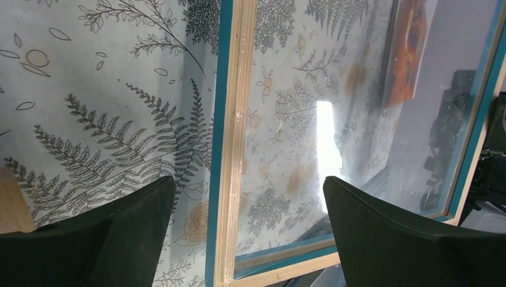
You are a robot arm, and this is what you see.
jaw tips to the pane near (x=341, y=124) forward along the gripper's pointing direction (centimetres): 19
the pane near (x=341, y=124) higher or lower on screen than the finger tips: higher
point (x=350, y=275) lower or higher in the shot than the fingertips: lower
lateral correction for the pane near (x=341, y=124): right
